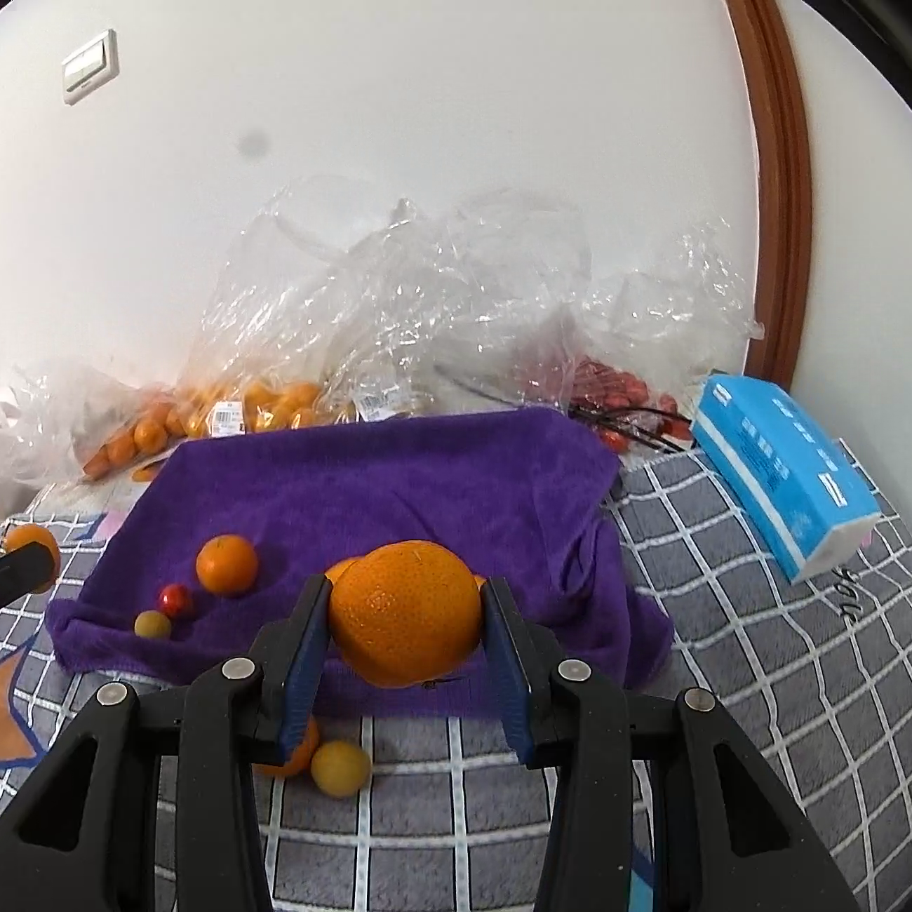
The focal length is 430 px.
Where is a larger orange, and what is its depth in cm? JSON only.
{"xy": [404, 609], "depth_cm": 9.9}
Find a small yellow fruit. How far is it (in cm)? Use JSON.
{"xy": [342, 767], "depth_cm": 15.3}
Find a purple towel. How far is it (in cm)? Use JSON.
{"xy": [509, 489], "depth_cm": 29.7}
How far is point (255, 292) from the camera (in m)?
0.363
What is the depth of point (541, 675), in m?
0.075
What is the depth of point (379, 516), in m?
0.295
